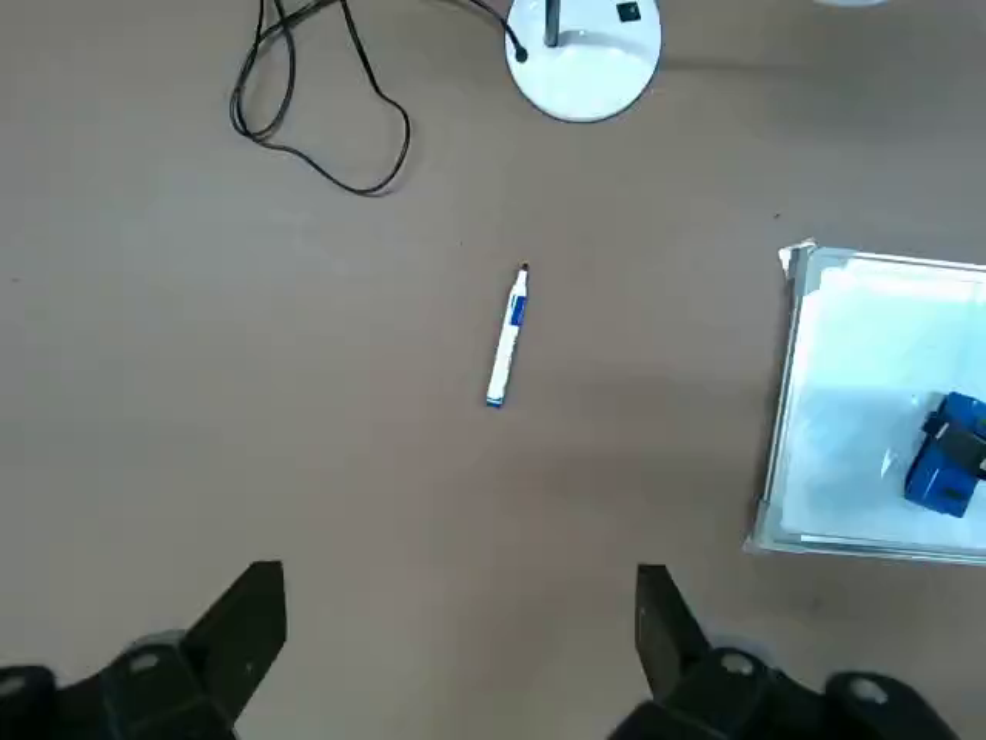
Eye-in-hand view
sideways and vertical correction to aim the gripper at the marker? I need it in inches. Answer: 0.9 inches right, 3.1 inches up
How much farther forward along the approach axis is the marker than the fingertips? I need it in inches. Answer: 16.1 inches
